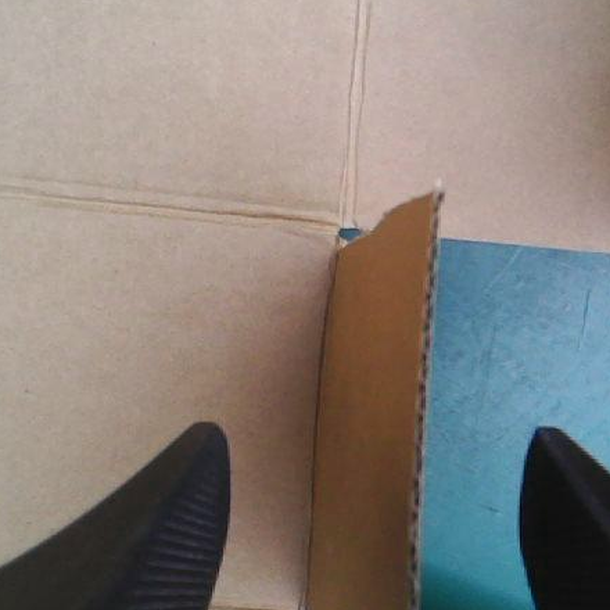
Is the robot's tool lined up with the box near x=150, y=165, allowing 1 inch of error? Answer in JSON. -> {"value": false}
How far in the gripper's pointing direction does the box near x=150, y=165 lie beyond the fingertips, in inches? Answer in JSON. -> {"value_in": 2.9}
